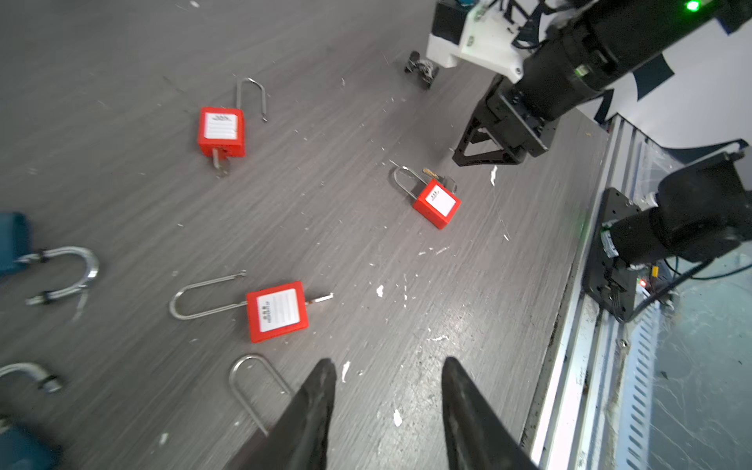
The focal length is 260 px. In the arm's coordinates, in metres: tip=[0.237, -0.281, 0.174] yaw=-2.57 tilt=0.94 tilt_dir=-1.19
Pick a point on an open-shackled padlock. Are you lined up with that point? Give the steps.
Open-shackled padlock: at (277, 312)
Where the gripper would land if lowered straight down: (337, 368)
Error right in the image ~ -0.056 m
Error up in the image ~ 0.041 m
Image right, in the arm's axes = (cos(yaw), sin(yaw)) = (cos(-2.57), sin(-2.57)) = (-0.841, -0.541)
Image up, in the arm's axes = (-sin(yaw), cos(yaw)) = (0.541, -0.841)
Move = error right * image right + error up * image up = -0.056 * (-0.841, -0.541) + 0.041 * (0.541, -0.841) = (0.069, -0.004) m
Target = tip + move = (0.237, -0.281) + (0.069, -0.004) = (0.306, -0.285) m
Distance to move = sqrt(0.069**2 + (-0.004)**2) = 0.069 m
Lined up (within 0.02 m)? 0.069 >= 0.02, so no
